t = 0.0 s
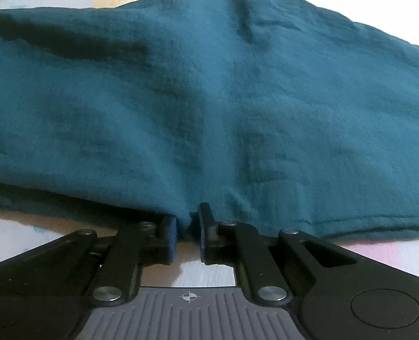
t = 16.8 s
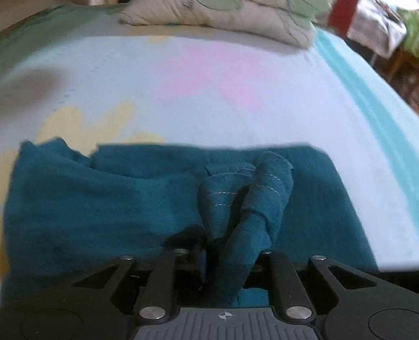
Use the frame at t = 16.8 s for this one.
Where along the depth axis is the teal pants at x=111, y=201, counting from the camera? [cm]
17.9

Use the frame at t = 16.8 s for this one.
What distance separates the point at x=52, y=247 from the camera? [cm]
14.5

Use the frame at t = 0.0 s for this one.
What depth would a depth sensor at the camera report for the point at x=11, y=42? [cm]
15.4

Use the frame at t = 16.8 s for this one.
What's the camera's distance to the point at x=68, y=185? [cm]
17.6

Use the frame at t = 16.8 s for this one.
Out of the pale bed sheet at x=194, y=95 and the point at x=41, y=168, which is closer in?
point at x=41, y=168

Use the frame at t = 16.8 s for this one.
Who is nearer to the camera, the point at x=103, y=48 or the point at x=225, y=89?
point at x=225, y=89

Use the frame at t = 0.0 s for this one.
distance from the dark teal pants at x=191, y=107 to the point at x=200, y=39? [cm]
5.9

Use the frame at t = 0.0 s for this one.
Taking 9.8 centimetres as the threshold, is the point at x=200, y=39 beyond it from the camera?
Yep.

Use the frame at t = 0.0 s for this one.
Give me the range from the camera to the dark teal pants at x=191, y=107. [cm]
16.8

